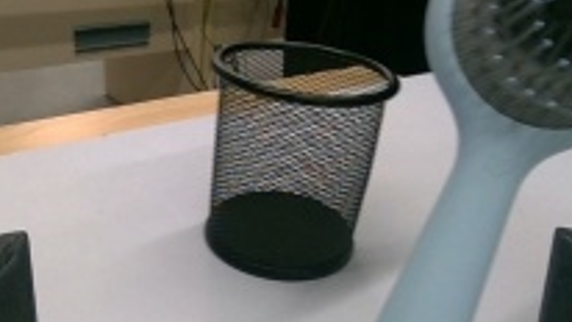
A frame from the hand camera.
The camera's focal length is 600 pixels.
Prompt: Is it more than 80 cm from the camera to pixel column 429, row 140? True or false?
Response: False.

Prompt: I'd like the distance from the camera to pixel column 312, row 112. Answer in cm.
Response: 26.7 cm.

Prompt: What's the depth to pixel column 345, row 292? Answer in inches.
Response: 11.8 in.

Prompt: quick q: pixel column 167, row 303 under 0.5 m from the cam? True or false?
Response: True.

